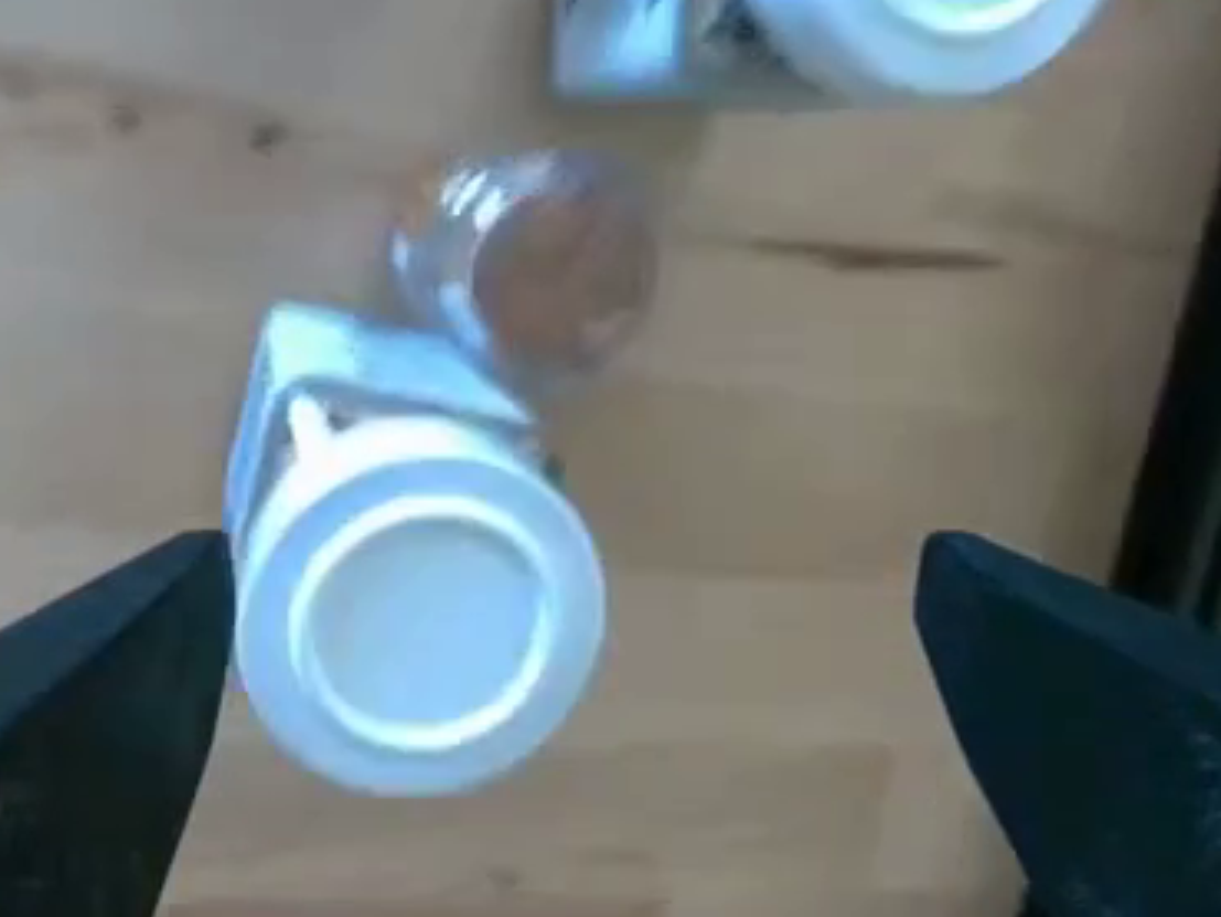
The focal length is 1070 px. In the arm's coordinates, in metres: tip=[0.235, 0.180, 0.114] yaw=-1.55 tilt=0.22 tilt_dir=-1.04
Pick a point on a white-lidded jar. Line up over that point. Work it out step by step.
White-lidded jar: at (408, 604)
Spot straight below the gripper: (538, 506)
Gap right in the image ≈ -0.016 m
Gap up in the image ≈ -0.010 m
Image right, in the arm's axes = (cos(yaw), sin(yaw)) = (cos(-1.55), sin(-1.55)) = (0.021, -1.000)
Image up, in the arm's axes = (-sin(yaw), cos(yaw)) = (1.000, 0.021)
Move = gap right × image right + gap up × image up = -0.016 × (0.021, -1.000) + (-0.010) × (1.000, 0.021) = (-0.010, 0.016) m
Target = tip + move = (0.235, 0.180) + (-0.010, 0.016) = (0.225, 0.196) m
Length of the move = √((-0.010)² + 0.016²) = 0.019 m
Already lined up (within 0.02 m)? 0.019 < 0.02, so yes
